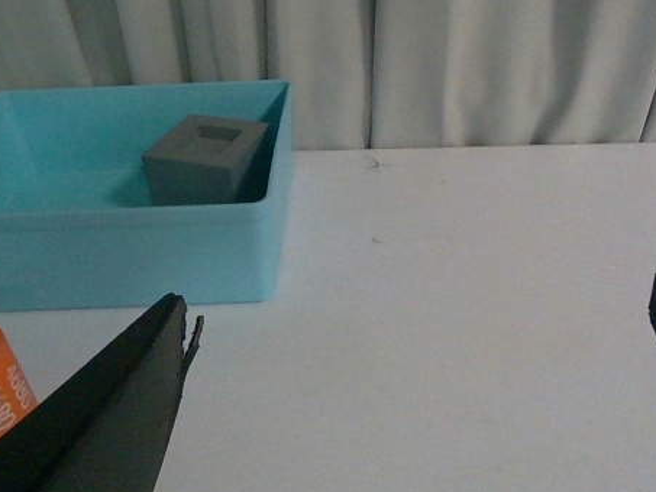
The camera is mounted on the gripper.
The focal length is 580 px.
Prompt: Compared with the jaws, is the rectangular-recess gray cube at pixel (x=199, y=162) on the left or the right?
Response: Left, that's it.

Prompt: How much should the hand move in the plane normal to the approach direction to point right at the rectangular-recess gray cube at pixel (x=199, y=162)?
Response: Move 14.0 centimetres left and 17.6 centimetres down.

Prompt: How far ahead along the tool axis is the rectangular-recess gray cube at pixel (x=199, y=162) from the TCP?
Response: 35.9 centimetres in the pointing direction.

